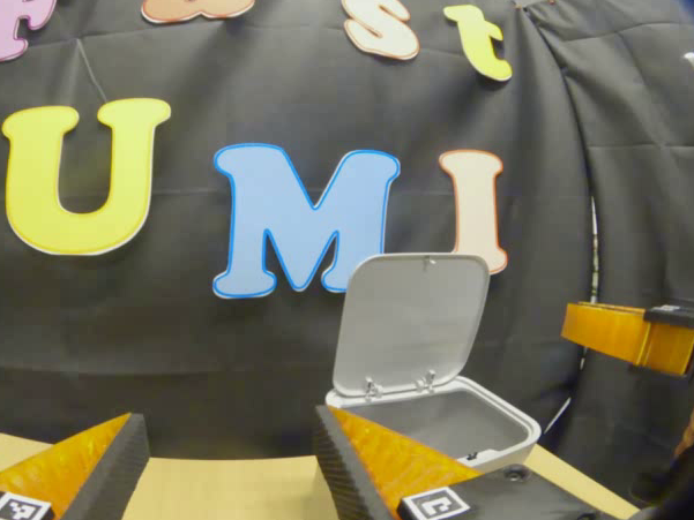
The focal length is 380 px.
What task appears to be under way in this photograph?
Possibly opening or closing a lidded container.

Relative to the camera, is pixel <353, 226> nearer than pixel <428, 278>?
no

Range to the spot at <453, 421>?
roughly 47.8 centimeters

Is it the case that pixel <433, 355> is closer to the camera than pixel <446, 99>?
yes

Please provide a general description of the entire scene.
A pale container with a hinged lid standing open rests on a light-coloured surface, with orange and black gripper fingers in the foreground. Behind it hangs a dark fabric backdrop decorated with large colourful letters, including a yellow U, a blue M and a pale I. Another orange gripper finger is visible at the right side of the view.

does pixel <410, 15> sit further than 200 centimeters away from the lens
no

